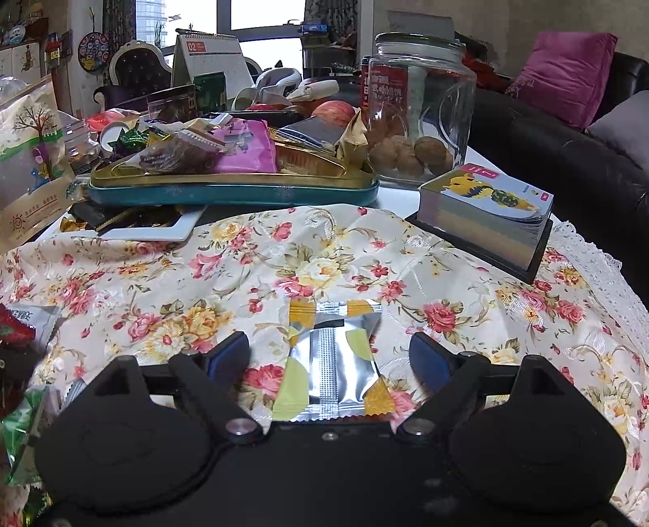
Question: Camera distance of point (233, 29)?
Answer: 1.843 metres

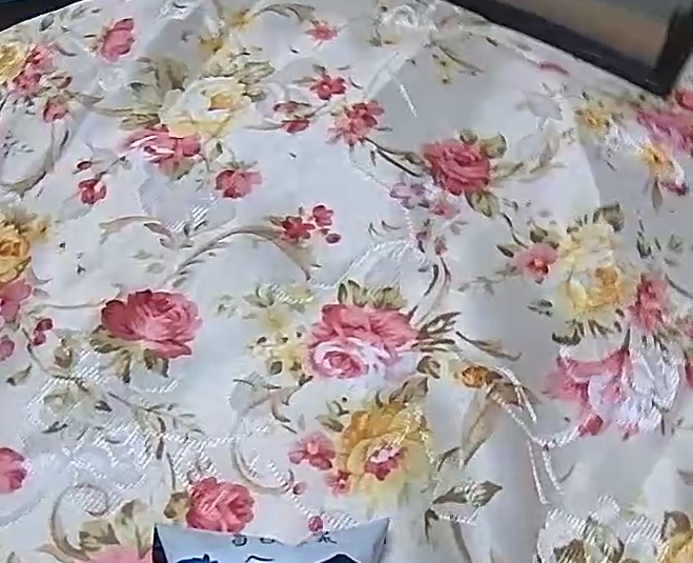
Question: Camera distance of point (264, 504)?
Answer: 0.173 metres

